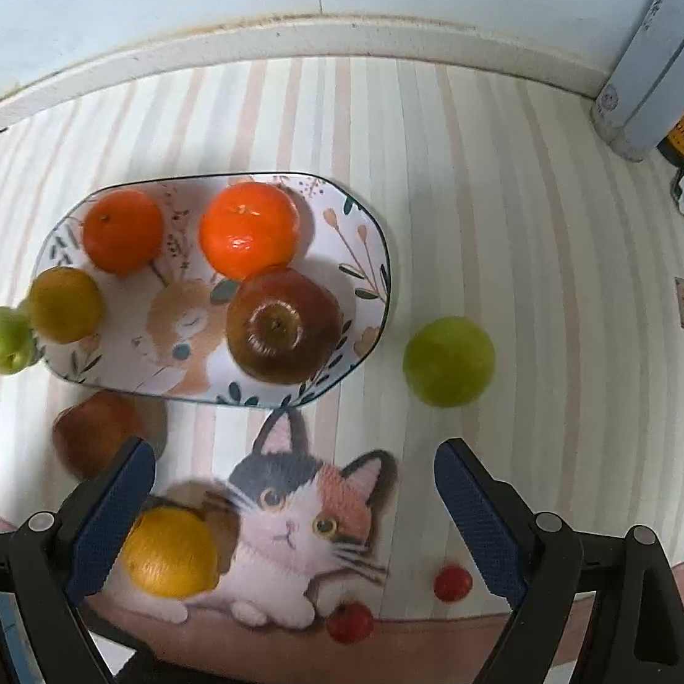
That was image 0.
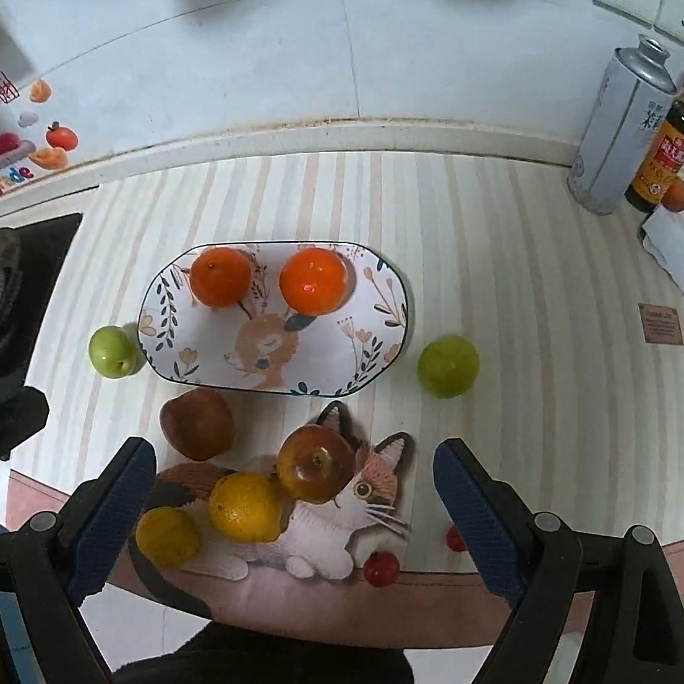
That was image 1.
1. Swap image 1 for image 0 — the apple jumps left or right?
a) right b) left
a
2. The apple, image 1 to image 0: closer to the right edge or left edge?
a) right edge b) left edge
a
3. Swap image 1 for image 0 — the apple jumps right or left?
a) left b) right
b
